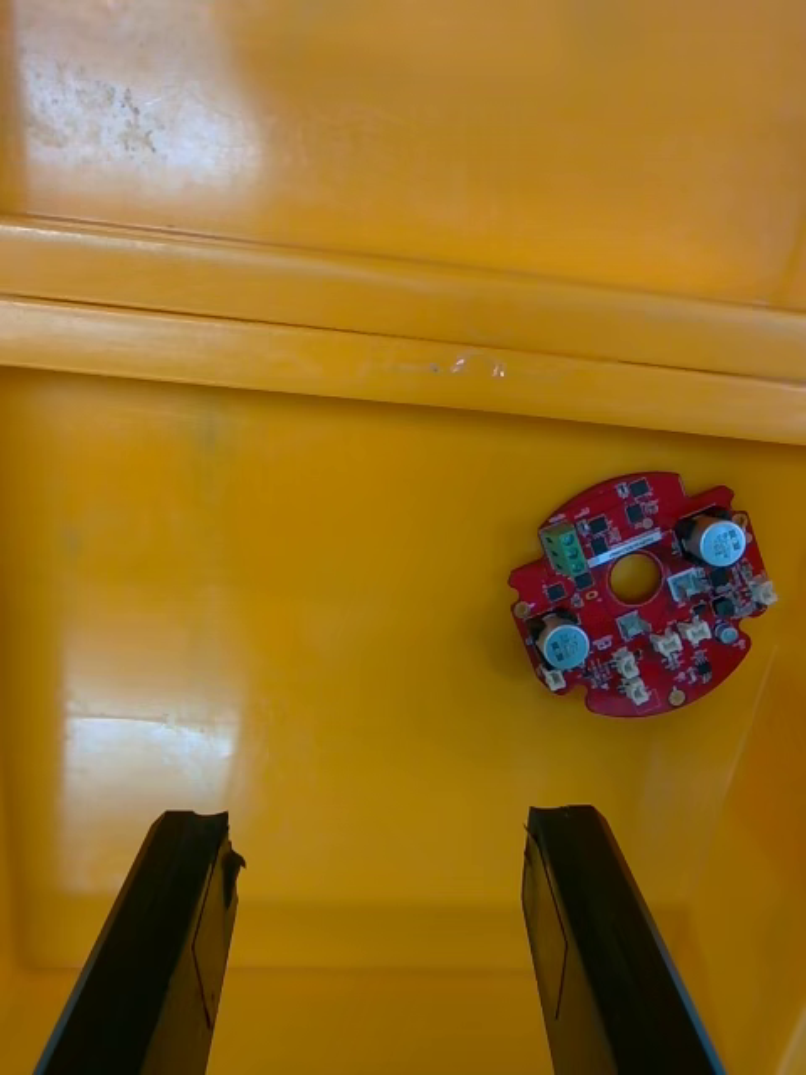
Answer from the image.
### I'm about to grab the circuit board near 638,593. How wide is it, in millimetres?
89 millimetres

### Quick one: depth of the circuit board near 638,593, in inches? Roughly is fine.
9 inches

